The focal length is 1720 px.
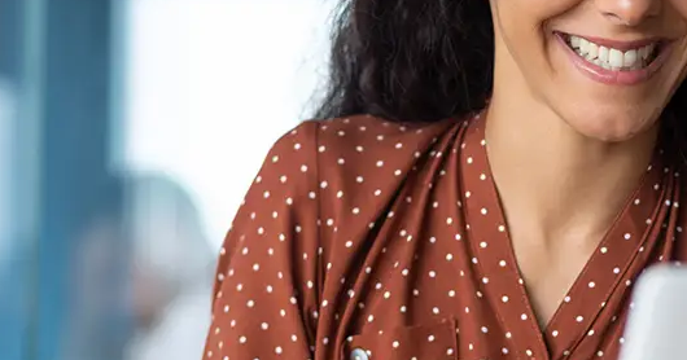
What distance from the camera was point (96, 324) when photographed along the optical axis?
3557mm

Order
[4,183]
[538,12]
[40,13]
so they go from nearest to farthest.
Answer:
[538,12], [40,13], [4,183]

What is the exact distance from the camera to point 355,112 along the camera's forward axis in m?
1.87

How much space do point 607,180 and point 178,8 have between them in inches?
79.3

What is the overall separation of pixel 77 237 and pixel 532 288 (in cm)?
200

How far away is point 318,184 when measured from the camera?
1665mm

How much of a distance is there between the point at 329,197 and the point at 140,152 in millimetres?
1931

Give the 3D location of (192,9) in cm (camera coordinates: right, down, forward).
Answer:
(-31, -35, 358)

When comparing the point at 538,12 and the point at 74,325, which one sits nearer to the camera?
the point at 538,12

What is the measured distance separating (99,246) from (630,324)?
2918 millimetres

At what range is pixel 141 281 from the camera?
3.58 meters

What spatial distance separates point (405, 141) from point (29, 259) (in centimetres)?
196

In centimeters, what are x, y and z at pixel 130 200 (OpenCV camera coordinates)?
(-43, 4, 355)

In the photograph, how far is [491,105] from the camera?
5.63 ft

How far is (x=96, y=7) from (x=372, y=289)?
1992mm

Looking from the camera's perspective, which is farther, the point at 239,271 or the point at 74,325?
the point at 74,325

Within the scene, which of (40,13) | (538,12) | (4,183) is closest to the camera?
(538,12)

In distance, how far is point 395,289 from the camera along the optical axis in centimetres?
164

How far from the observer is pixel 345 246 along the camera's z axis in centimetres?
164

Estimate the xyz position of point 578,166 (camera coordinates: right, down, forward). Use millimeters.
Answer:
(229, -13, 1671)

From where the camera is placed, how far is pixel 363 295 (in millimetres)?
1647

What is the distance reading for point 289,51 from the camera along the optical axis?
3.55 m

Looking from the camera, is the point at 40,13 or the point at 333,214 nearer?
the point at 333,214
